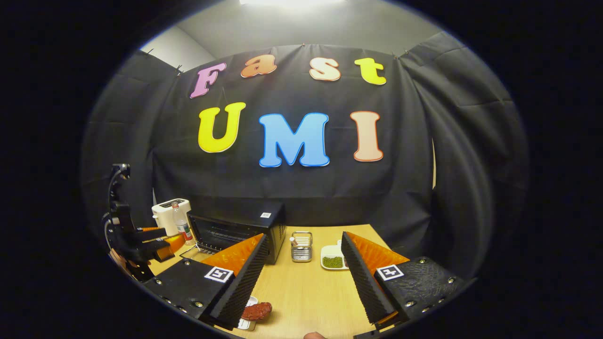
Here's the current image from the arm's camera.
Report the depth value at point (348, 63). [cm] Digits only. 68.3
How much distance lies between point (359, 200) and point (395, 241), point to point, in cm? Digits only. 38.5
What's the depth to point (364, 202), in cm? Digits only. 70.9
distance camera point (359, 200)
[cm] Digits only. 71.1
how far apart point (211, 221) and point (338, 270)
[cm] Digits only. 45.3
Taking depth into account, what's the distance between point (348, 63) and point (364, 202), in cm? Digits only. 95.6
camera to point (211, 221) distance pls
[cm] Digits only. 41.4
